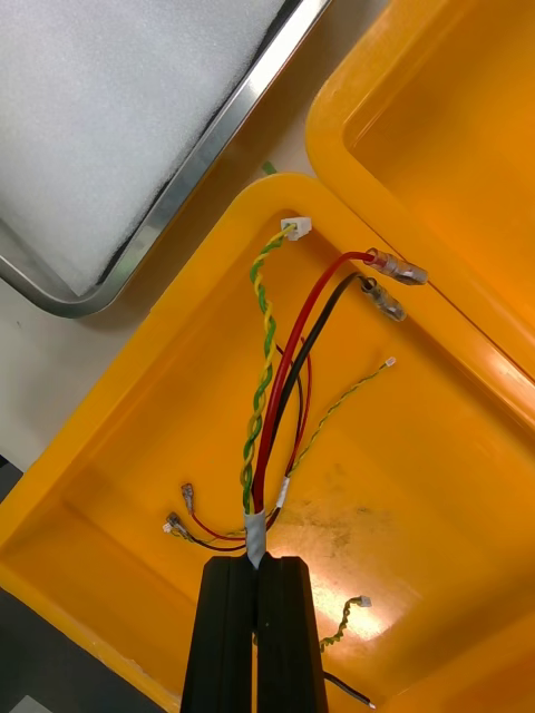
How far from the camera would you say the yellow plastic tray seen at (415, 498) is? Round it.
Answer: The z-distance from the camera to the yellow plastic tray seen at (415, 498) is 29 cm.
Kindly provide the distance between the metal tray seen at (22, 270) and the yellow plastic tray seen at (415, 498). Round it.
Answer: A string stretched from the metal tray seen at (22, 270) to the yellow plastic tray seen at (415, 498) would measure 28 cm.
